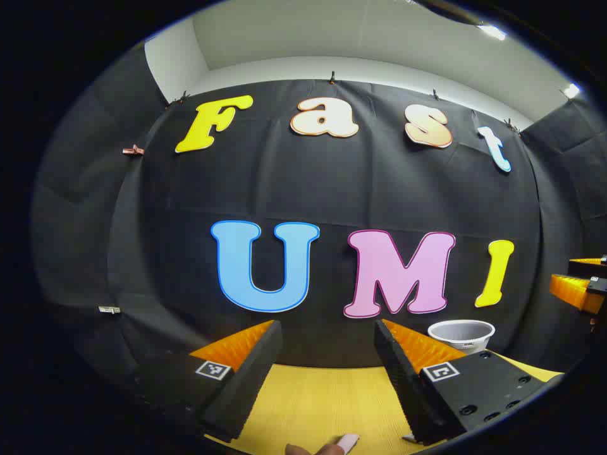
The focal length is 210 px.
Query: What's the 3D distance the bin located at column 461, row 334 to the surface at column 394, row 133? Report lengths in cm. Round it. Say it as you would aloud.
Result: Sixty-six centimetres.
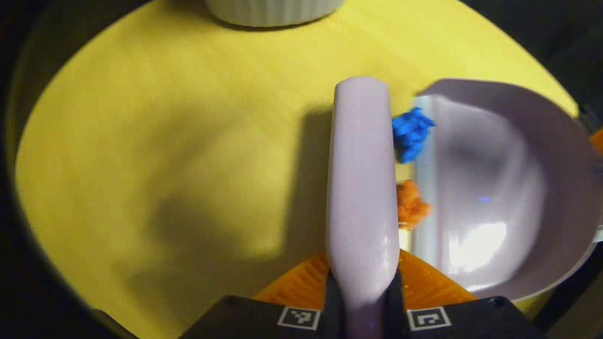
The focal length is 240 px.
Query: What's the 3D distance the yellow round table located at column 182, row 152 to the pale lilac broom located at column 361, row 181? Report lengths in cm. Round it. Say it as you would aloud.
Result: Thirteen centimetres.
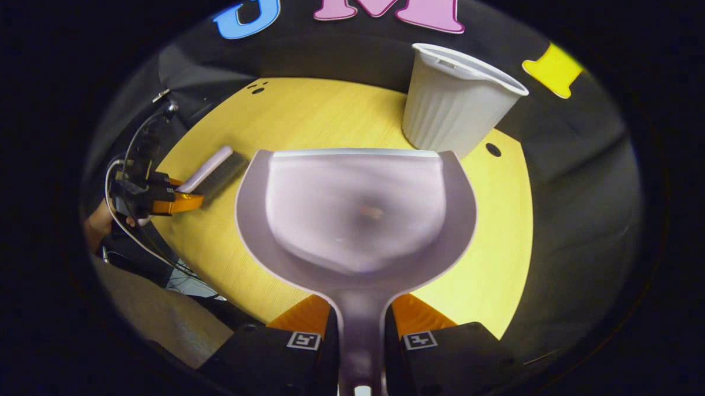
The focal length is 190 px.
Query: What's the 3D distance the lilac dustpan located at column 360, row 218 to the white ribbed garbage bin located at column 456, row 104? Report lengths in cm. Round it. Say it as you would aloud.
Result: Twenty-five centimetres.
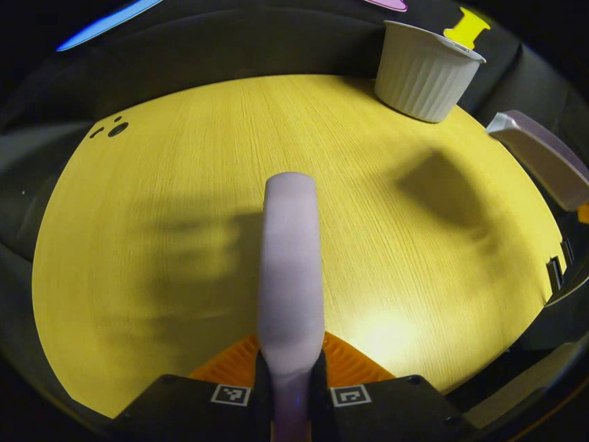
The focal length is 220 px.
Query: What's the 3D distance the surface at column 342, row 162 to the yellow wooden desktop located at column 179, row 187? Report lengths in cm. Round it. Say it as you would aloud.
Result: Twenty-two centimetres.
